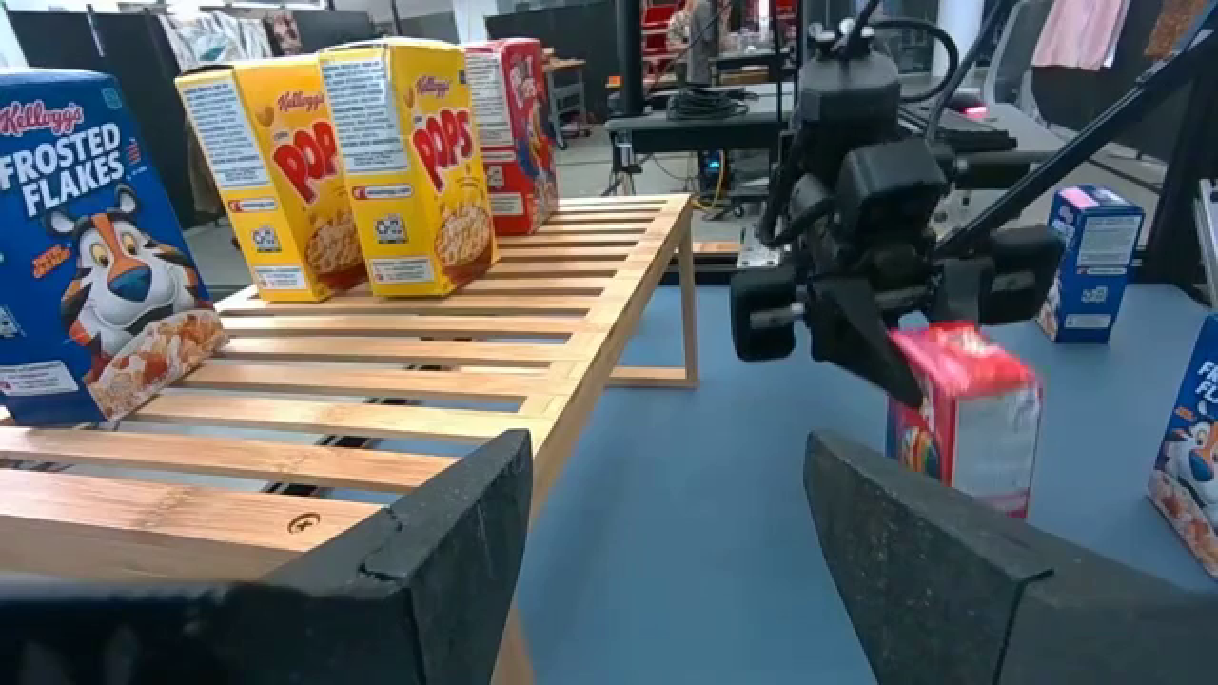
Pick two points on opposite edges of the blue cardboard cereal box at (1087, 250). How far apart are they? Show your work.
Actual size ≈ 13.2 cm
Opposite edges: (1063, 341), (1104, 189)
Size in the image = sqrt((1104 - 1063)^2 + (341 - 189)^2) = 157 px
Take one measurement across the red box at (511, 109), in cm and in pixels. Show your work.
Actual size ≈ 11.7 cm
Opposite edges: (501, 41), (531, 231)
Size in the image = sqrt((531 - 501)^2 + (231 - 41)^2) = 192 px
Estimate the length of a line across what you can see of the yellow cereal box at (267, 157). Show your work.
Actual size ≈ 11.9 cm
Opposite edges: (244, 63), (303, 300)
Size in the image = sqrt((303 - 244)^2 + (300 - 63)^2) = 244 px
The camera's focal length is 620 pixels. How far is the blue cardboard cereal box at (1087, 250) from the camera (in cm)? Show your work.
Depth = focal length * actual size / size in the image = 620 * 13.2 / 157 = 52.1 cm
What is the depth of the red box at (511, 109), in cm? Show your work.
Depth = focal length * actual size / size in the image = 620 * 11.7 / 192 = 37.8 cm
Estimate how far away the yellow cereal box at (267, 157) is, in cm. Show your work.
Depth = focal length * actual size / size in the image = 620 * 11.9 / 244 = 30.2 cm
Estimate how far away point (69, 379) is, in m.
0.223
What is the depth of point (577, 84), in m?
5.114
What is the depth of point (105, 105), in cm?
23.8
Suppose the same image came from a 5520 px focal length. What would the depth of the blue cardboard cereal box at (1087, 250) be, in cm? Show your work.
Depth = focal length * actual size / size in the image = 5520 * 13.2 / 157 = 464.1 cm
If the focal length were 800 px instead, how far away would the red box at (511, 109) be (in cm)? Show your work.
Depth = focal length * actual size / size in the image = 800 * 11.7 / 192 = 48.8 cm
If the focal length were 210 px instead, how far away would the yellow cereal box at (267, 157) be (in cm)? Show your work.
Depth = focal length * actual size / size in the image = 210 * 11.9 / 244 = 10.2 cm
